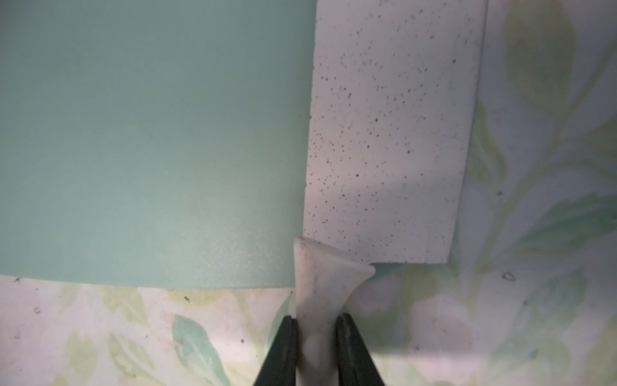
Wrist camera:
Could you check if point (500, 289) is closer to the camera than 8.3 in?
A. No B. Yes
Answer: B.
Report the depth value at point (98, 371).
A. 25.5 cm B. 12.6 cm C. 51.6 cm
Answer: B.
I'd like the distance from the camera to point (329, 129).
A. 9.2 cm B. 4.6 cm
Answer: A.
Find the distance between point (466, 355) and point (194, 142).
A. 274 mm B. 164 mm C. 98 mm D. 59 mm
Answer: B.
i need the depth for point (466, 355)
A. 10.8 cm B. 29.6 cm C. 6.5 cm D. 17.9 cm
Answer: A.
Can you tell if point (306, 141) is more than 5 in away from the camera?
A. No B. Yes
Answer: A.
